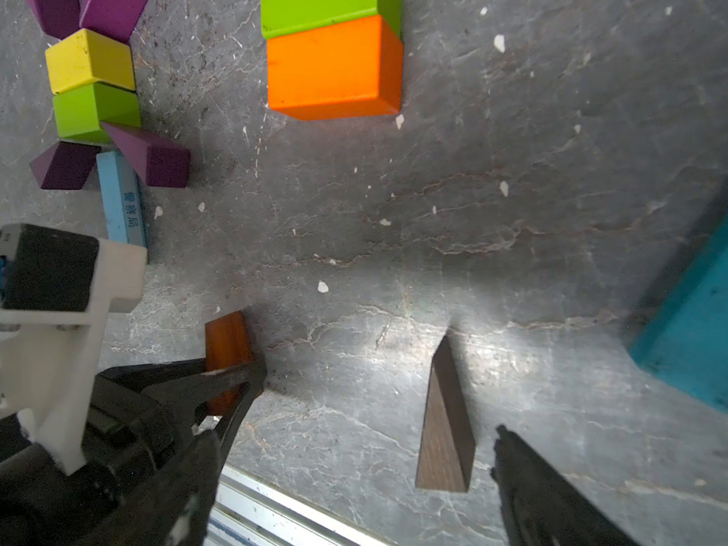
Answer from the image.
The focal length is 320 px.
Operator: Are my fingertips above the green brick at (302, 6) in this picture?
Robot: no
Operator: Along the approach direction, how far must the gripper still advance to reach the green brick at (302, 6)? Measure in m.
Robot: 0.110 m
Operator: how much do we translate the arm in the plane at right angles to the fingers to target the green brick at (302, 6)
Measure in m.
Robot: left by 0.028 m / up by 0.121 m
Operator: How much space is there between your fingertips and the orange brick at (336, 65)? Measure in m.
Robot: 0.138 m
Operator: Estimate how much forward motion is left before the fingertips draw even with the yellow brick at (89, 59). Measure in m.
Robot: 0.186 m
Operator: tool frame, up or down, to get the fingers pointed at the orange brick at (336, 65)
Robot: up
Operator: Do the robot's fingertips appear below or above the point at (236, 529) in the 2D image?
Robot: above
